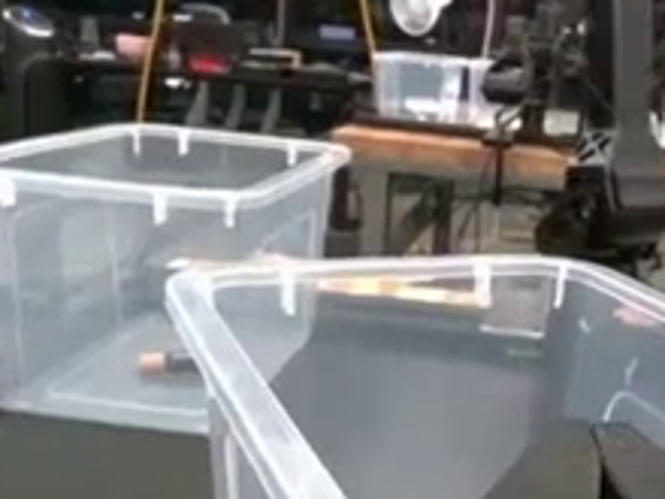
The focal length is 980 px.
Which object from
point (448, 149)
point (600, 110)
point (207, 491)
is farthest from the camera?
point (448, 149)

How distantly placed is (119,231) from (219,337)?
0.29 metres

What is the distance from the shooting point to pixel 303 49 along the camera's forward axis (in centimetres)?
485.7

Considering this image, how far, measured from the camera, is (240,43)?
489.1cm

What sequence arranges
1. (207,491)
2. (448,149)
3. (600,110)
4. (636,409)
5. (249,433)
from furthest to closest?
(448,149) > (600,110) > (207,491) > (636,409) > (249,433)

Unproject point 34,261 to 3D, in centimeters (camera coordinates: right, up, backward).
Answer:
(-17.7, -0.9, -63.5)

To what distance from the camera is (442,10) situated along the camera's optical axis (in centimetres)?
301.6

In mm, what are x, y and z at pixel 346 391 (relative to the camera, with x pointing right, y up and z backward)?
(7, -62, -429)

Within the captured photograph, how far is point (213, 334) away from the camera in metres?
0.34

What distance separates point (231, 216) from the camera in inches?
23.50

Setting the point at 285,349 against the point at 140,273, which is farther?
the point at 140,273

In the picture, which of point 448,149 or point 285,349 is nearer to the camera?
point 285,349

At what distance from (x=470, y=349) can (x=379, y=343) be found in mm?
45

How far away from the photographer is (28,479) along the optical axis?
58.4 centimetres

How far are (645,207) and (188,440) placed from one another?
1.165 feet

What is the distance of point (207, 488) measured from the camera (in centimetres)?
57.7

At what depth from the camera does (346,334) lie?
43.1 cm

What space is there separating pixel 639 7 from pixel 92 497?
0.49 metres

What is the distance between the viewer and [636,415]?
15.77 inches

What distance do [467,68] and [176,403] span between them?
6.795 ft

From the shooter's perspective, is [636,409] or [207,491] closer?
[636,409]

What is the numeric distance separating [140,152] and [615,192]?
39.7 cm

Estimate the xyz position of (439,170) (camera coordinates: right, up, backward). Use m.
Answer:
(0.266, 0.188, -2.370)
